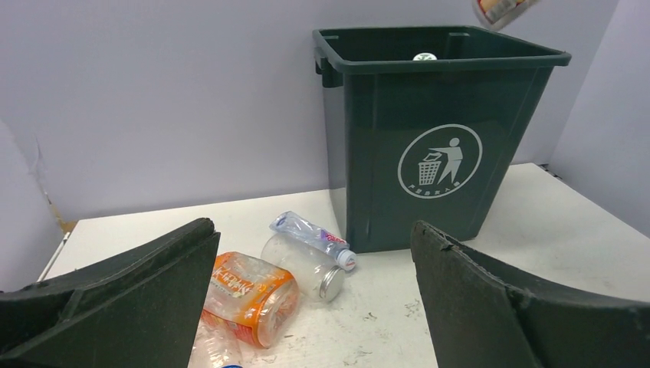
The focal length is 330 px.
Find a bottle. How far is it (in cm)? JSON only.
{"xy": [319, 275], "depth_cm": 48.8}
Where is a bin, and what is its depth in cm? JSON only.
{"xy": [427, 118], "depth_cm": 44.2}
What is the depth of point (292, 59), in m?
0.615
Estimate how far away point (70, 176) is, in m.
0.642
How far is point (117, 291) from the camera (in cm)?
7.9
